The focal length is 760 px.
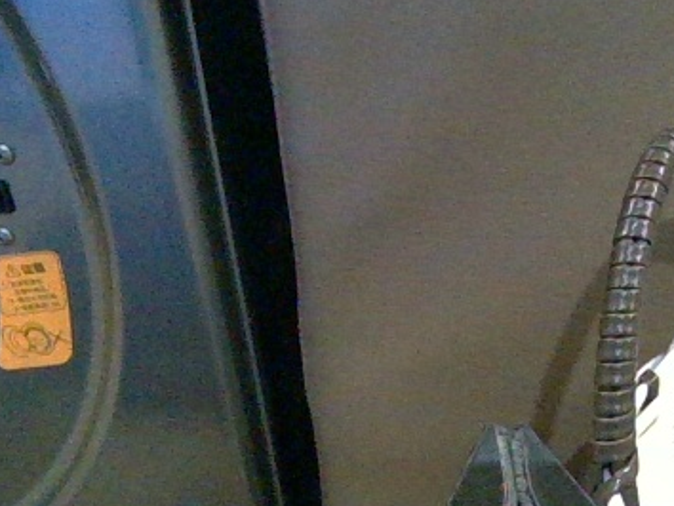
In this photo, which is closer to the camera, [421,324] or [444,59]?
[444,59]

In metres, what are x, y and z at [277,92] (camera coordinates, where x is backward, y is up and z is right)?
(-0.314, 0.065, -0.024)

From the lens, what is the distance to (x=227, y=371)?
36.2cm

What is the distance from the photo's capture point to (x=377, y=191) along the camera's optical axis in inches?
12.81

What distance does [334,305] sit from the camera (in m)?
0.360

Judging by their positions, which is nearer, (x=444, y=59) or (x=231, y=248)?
(x=444, y=59)

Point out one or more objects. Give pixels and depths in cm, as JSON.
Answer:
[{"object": "grey-beige cabinet", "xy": [577, 94], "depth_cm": 29.1}]

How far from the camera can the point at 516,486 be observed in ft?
0.279

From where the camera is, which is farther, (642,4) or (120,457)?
(120,457)

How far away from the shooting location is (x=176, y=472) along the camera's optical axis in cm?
39.1

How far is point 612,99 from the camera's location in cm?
28.9

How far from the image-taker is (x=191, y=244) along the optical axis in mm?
329

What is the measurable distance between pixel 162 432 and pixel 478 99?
0.721 ft

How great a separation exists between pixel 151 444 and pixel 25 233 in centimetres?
11.9

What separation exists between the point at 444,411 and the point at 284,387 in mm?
85

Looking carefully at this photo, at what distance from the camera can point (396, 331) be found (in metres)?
0.359

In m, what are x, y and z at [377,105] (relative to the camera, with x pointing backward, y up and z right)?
(-0.307, 0.059, 0.017)

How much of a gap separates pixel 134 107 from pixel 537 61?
156mm
